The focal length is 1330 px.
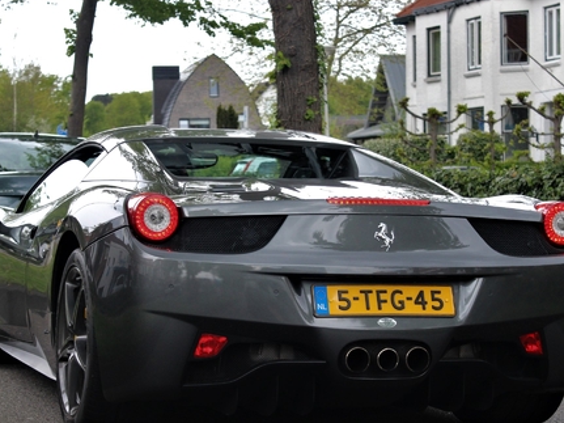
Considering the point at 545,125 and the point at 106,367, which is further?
the point at 545,125

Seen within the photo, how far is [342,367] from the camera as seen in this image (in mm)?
4933

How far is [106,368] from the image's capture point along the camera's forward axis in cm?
515

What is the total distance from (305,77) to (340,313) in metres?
10.8

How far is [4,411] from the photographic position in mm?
6327

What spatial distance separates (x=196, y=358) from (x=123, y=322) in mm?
315

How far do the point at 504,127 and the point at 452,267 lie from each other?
39735mm

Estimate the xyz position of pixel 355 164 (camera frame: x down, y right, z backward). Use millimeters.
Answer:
(-222, 345, -6270)

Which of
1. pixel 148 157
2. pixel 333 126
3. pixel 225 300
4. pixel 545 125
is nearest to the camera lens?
pixel 225 300

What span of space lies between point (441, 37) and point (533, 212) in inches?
1732

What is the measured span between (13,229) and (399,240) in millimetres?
2641

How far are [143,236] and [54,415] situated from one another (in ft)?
5.17

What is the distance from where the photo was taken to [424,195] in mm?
5534

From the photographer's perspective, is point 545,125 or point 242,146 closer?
point 242,146

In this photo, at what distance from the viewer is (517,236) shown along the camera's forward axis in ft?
17.6

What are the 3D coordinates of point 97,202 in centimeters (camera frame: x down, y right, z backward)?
(-4, -78, -558)

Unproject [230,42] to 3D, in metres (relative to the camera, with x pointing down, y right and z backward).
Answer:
(-6.07, -1.84, -47.90)

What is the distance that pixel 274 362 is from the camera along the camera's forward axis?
16.3 feet

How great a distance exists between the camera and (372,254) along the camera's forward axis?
16.5 ft

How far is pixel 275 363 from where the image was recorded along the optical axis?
4960 mm

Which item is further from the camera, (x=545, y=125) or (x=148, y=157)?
(x=545, y=125)

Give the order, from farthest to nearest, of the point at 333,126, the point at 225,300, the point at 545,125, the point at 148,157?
1. the point at 333,126
2. the point at 545,125
3. the point at 148,157
4. the point at 225,300

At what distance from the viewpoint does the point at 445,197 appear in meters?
5.58
